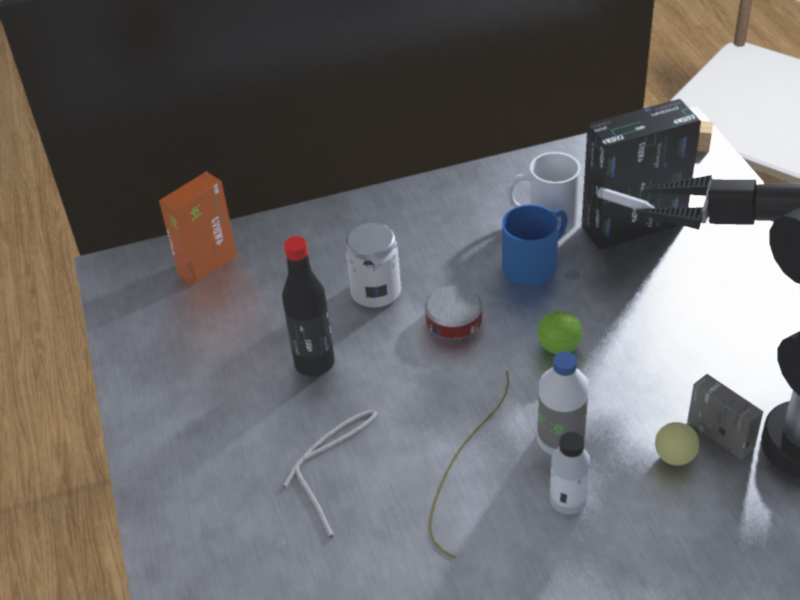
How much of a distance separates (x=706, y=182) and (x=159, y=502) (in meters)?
0.882

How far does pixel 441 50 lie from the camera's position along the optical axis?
2.143 metres

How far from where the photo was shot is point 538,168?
6.212 feet

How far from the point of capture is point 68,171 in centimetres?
207.7

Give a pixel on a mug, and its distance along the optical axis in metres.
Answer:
(550, 191), 1.843 metres

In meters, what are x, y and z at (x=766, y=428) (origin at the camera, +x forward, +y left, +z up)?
(1.556, -0.481, -0.169)

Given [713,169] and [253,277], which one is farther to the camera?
[713,169]

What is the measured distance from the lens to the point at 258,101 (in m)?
2.098

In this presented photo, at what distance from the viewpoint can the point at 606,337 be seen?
1.736 m

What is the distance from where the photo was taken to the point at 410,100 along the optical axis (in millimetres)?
2196

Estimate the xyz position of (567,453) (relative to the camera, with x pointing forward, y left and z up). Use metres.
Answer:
(1.448, -0.205, -0.187)

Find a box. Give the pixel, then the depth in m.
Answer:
[636,165], 1.776 m

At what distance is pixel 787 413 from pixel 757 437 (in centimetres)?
5.4

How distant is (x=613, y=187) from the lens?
1.789 m

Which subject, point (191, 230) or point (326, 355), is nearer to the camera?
point (326, 355)

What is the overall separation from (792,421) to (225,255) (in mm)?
895

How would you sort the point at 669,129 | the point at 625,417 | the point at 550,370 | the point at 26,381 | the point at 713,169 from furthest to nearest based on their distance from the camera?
the point at 26,381
the point at 713,169
the point at 669,129
the point at 625,417
the point at 550,370

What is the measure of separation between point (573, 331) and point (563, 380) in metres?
0.191

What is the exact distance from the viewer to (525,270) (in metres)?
1.804
